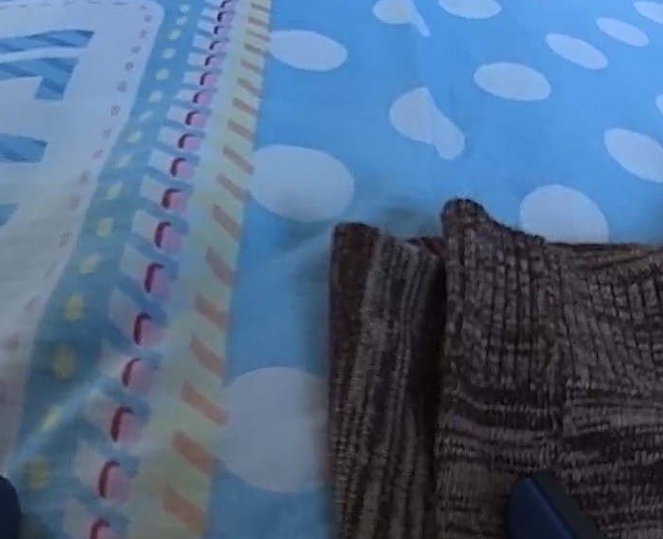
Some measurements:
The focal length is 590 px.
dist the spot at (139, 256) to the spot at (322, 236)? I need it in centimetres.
4.7 centimetres

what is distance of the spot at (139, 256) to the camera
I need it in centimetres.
14.0 centimetres

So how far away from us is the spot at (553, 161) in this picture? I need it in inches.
7.4 inches

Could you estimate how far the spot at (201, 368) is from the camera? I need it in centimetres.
12.2 centimetres

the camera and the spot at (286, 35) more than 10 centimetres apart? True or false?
True

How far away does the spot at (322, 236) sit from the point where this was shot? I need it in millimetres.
150 millimetres

